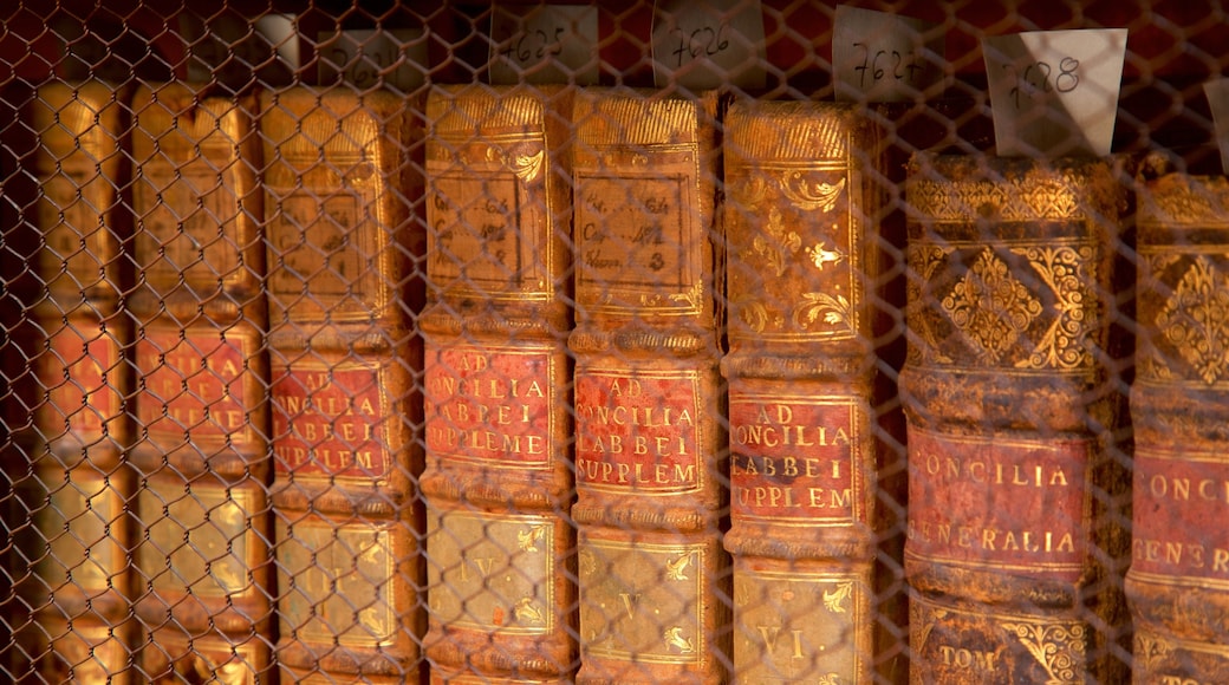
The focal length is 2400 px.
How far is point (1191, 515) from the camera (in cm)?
81.4
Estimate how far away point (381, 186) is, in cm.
94.3
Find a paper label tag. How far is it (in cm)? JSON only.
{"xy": [1054, 91], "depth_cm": 82.8}
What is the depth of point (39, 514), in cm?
104.3
